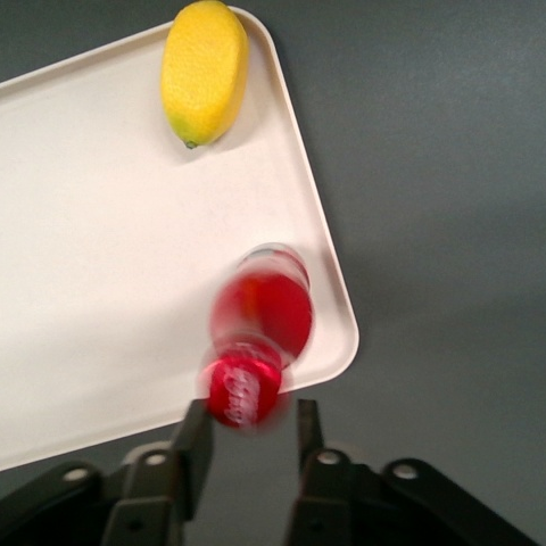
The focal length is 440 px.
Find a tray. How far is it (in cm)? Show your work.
Pixel: (55, 228)
Opposite edges: (42, 70), (141, 432)
Apparent size = √((141 − 42)² + (432 − 70)²) = 375 px
Real size ≈ 26.5 cm
Distance = focal length × real size / apparent size = 440 × 26.5 / 375 = 31.1 cm
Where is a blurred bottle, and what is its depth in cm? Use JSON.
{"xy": [259, 313], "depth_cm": 17.6}
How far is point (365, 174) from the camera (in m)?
0.30
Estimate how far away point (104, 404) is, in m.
0.33
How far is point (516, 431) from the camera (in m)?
0.34
